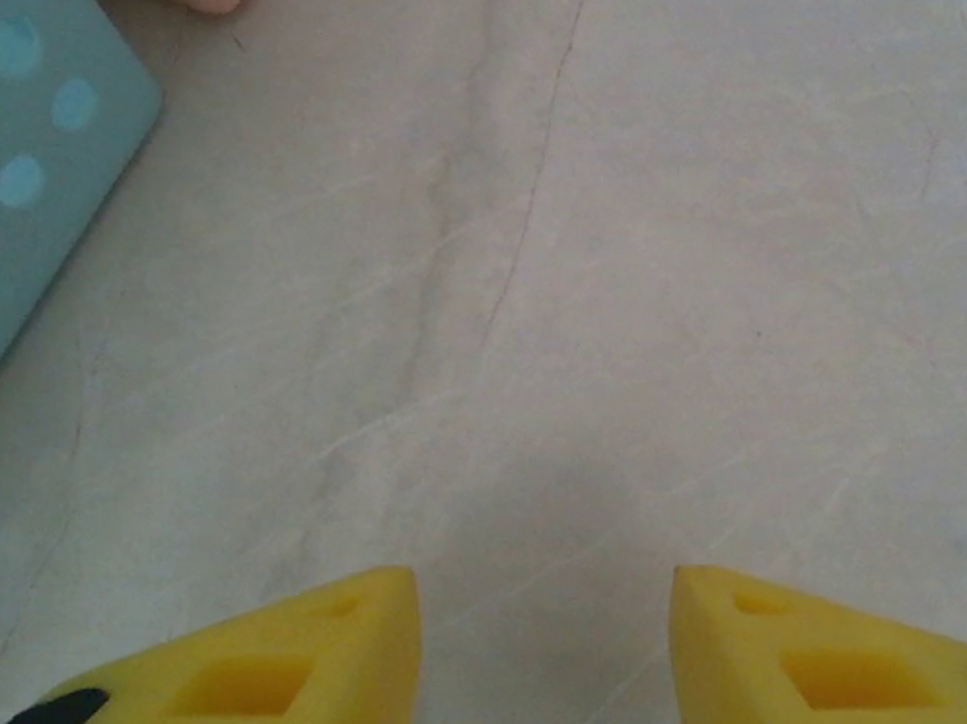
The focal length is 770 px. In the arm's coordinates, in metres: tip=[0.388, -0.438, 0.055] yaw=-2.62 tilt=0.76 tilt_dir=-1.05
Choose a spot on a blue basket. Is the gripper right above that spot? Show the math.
Blue basket: at (39, 100)
Spot straight below the gripper: (543, 594)
Error right in the image ≈ -0.075 m
Error up in the image ≈ 0.071 m
Image right, in the arm's axes = (cos(yaw), sin(yaw)) = (cos(-2.62), sin(-2.62)) = (-0.867, -0.498)
Image up, in the arm's axes = (-sin(yaw), cos(yaw)) = (0.498, -0.867)
Move = error right * image right + error up * image up = -0.075 * (-0.867, -0.498) + 0.071 * (0.498, -0.867) = (0.100, -0.024) m
Goal = tip + move = (0.388, -0.438) + (0.100, -0.024) = (0.488, -0.462) m
Distance to move = sqrt(0.100^2 + (-0.024)^2) = 0.103 m
Lined up (within 0.02 m)? 0.103 >= 0.02, so no
